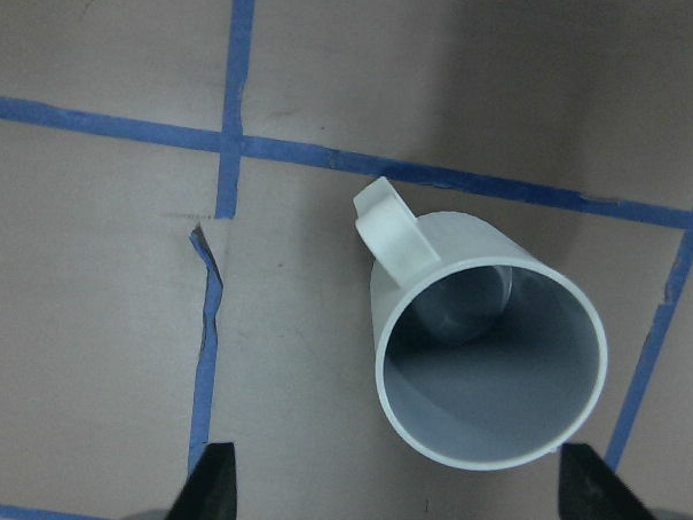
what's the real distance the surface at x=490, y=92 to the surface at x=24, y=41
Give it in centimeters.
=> about 21.1 cm
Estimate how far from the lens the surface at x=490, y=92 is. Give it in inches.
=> about 9.6 in
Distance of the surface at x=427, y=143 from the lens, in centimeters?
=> about 25.1 cm
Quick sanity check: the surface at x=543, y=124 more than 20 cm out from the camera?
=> yes
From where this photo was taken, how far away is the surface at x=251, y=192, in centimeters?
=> about 25.7 cm
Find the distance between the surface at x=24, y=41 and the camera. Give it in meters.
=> about 0.237 m
